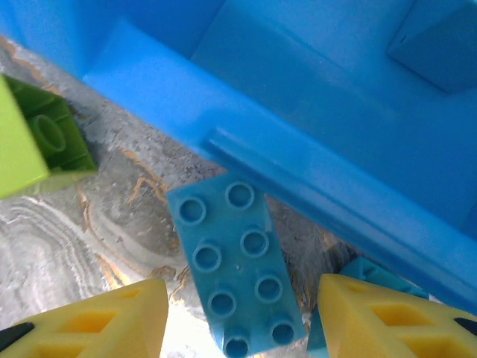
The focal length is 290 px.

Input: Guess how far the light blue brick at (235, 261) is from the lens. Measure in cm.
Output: Its depth is about 9.6 centimetres.
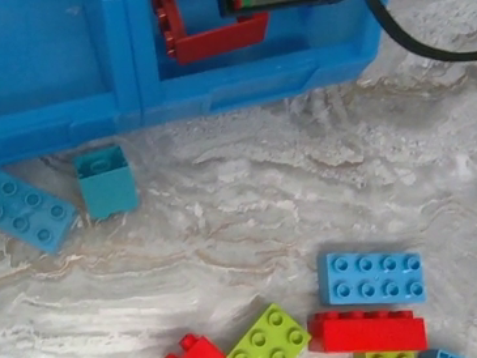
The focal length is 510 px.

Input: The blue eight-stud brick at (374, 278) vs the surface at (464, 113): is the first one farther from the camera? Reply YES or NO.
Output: NO
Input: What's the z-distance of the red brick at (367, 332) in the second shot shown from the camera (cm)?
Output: Roughly 30.4 centimetres from the viewpoint.
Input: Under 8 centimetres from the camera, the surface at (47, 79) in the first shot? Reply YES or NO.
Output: NO
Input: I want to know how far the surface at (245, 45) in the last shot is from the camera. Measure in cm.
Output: It's 37.3 centimetres away.
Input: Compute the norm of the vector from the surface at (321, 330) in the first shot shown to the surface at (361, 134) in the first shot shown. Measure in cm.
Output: roughly 7.6 centimetres
